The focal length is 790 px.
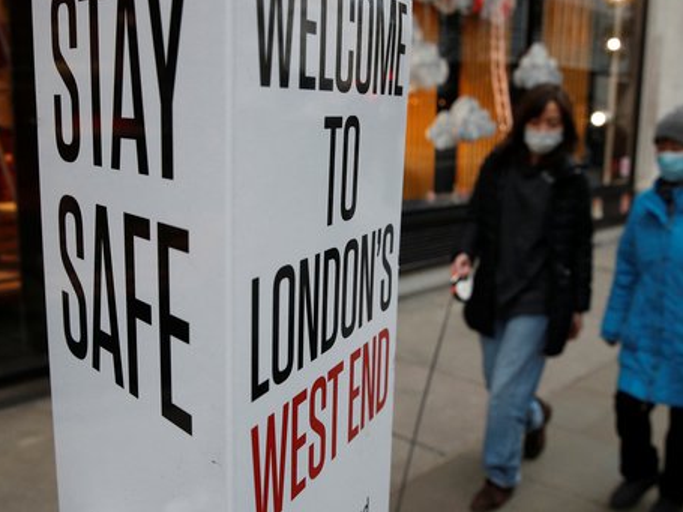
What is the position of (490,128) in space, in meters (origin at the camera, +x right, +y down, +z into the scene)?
(1.53, -1.31, 8.14)

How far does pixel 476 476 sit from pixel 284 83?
3135 millimetres

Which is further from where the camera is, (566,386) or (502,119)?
(502,119)

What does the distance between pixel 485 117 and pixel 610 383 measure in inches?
141

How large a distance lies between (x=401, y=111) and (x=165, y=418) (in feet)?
2.72

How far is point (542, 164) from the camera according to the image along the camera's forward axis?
3.44 meters

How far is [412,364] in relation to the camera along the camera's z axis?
560 cm

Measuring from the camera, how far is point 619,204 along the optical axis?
1112cm

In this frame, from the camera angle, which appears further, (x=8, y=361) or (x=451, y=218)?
(x=451, y=218)

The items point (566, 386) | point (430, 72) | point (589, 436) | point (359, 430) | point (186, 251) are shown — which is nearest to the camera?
point (186, 251)

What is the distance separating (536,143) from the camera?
3.39 m

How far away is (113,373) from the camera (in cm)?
139

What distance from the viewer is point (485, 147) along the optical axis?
338 inches

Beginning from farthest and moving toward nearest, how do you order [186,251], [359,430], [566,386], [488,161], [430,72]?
1. [430,72]
2. [566,386]
3. [488,161]
4. [359,430]
5. [186,251]

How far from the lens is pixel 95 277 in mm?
1395

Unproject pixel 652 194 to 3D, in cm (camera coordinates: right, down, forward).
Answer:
(134, -27, 337)

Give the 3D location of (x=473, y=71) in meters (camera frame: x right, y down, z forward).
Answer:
(1.35, -1.89, 8.09)

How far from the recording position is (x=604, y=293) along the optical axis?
25.8ft

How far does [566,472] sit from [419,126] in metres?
4.28

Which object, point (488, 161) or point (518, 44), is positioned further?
point (518, 44)

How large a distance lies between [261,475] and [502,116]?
7.71m

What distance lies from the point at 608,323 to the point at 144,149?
2852 millimetres

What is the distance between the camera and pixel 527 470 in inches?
158
